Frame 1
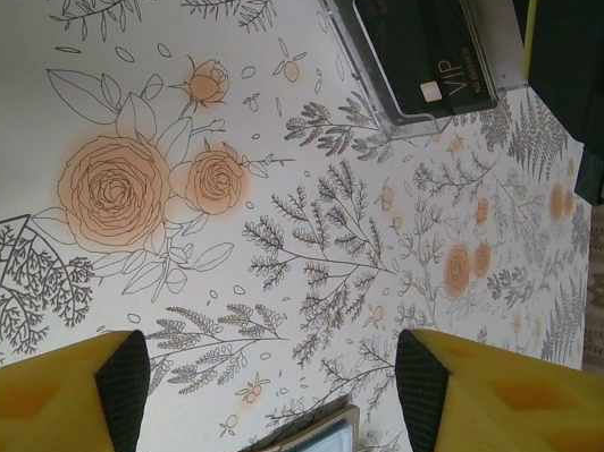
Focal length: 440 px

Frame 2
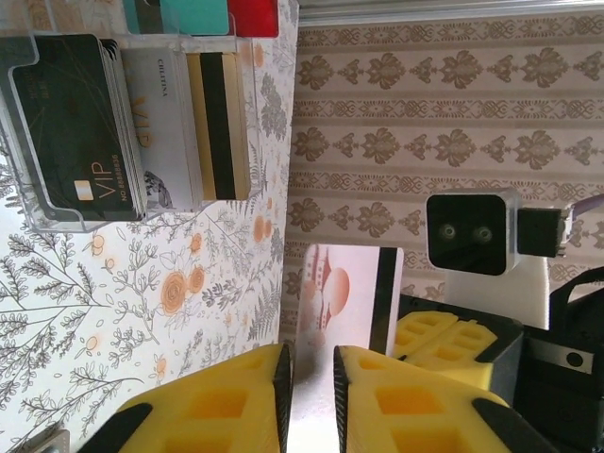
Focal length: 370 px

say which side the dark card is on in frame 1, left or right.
right

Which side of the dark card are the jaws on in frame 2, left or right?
right

